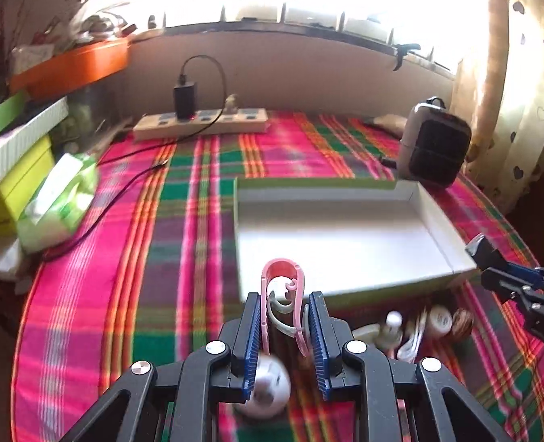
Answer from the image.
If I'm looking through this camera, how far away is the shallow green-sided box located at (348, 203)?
about 296 millimeters
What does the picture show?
A robot gripper holds a small pink looped object in front of a shallow white box on a table with a colourful plaid cloth, with assorted items around it.
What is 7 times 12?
84
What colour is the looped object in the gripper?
Pink
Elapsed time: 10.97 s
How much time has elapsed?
The elapsed time is 10.97 s.
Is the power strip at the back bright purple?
No, it's whitish.
